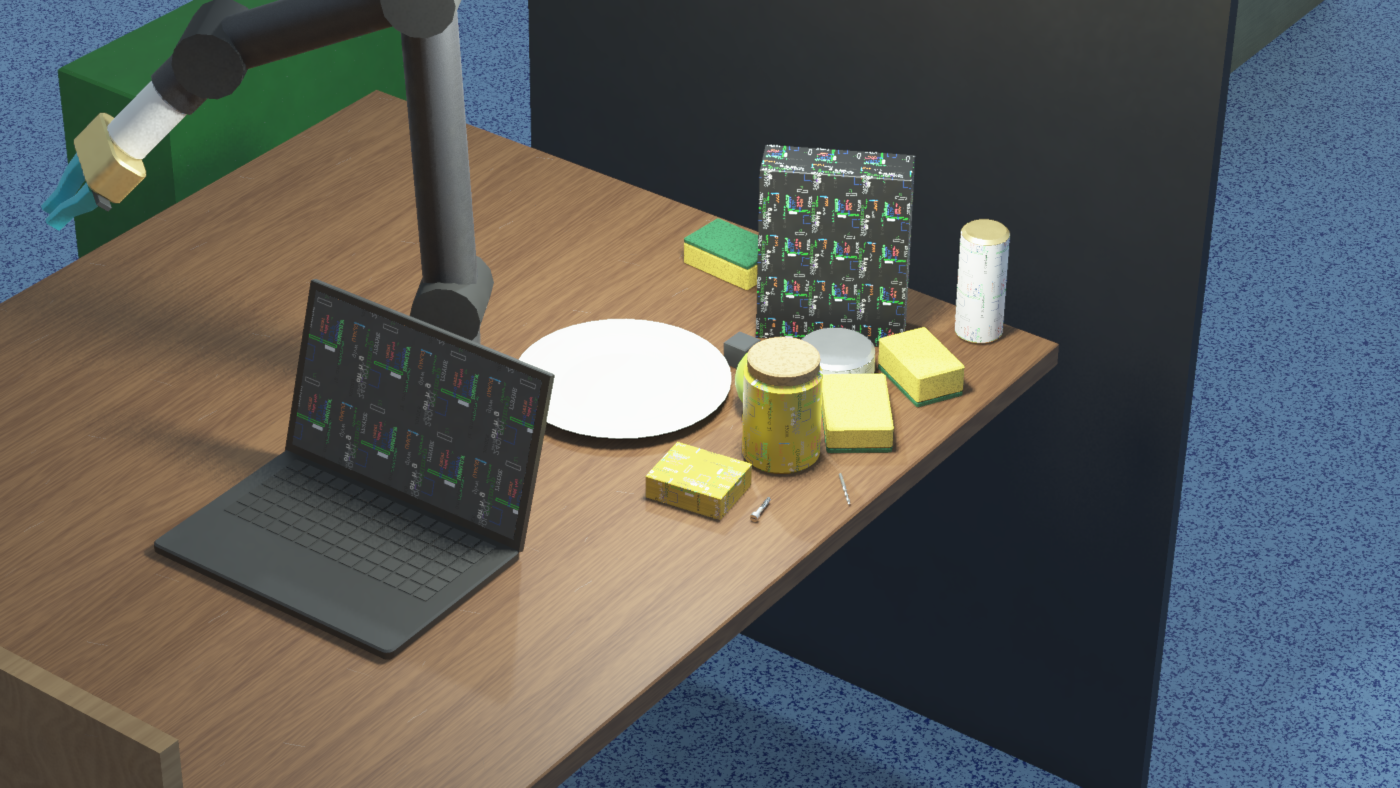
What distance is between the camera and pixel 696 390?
340.9 cm

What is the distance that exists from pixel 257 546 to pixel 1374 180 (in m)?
3.054

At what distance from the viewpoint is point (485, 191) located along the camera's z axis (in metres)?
3.784

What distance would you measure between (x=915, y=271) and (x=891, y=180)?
650mm

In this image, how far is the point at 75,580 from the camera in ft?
10.254

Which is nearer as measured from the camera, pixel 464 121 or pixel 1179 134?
pixel 464 121

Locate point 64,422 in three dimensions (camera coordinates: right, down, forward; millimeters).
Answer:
(-675, 30, 3359)

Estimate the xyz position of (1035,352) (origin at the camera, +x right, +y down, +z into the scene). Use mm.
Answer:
(371, -46, 3497)

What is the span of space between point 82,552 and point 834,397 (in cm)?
80.0

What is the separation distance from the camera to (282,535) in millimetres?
3171

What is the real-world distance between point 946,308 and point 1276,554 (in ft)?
4.341

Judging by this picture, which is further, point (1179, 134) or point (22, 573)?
point (1179, 134)

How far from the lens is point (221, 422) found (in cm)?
336.3

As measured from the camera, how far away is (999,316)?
349.6 centimetres

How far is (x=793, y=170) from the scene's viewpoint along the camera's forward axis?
339.8 cm

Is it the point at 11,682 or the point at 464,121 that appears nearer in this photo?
the point at 11,682

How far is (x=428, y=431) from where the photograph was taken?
319.1cm
